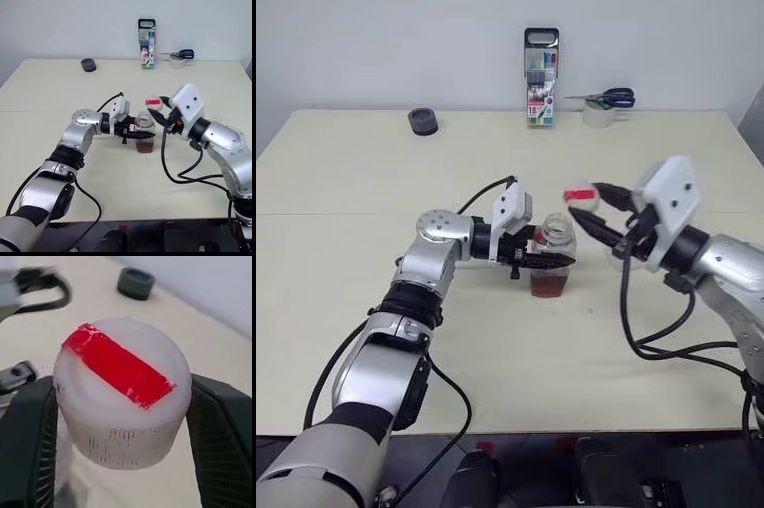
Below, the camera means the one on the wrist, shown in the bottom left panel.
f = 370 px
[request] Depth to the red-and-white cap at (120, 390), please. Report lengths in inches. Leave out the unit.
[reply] 3.4
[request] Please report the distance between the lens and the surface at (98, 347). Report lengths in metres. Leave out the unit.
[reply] 0.091
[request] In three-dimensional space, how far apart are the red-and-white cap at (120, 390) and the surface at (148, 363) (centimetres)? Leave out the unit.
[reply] 1.0
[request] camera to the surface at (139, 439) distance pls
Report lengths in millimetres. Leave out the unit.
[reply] 87
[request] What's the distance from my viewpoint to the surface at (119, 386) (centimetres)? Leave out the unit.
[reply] 8.7
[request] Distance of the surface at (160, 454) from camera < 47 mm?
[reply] Nope.
